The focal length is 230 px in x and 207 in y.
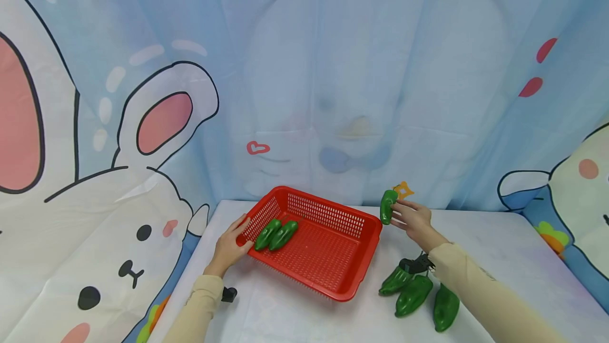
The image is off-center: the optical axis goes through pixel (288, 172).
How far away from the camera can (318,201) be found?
0.71m

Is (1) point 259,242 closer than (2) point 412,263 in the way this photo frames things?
No

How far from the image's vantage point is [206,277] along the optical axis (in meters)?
0.51

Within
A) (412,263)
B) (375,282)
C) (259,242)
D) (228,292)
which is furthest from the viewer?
(259,242)

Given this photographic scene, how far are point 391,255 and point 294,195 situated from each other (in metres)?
0.34

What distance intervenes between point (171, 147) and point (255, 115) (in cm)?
22.3

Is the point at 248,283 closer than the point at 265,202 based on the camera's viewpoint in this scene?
Yes

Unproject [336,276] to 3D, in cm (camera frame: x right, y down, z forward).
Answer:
(12.8, 30.9, 62.3)

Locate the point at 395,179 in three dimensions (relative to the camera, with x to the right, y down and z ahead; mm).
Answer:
(336, 26, 734)

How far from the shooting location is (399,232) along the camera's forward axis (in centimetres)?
70.8

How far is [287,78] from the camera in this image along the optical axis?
21.04 inches

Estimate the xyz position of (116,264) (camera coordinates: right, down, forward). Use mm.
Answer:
(-332, 199, 452)

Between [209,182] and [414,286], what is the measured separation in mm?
664

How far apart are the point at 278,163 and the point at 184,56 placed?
39.2 cm

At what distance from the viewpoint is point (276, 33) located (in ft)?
1.50

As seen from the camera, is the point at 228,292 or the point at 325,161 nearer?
the point at 228,292

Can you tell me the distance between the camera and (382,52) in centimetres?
46.8

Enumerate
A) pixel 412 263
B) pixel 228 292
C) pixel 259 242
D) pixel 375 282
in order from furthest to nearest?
1. pixel 259 242
2. pixel 375 282
3. pixel 228 292
4. pixel 412 263

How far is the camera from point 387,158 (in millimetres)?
675

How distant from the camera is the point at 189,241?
701 millimetres

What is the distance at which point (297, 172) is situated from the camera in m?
0.75

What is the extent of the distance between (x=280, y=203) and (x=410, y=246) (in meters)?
0.42

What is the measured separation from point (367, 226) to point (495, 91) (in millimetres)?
440
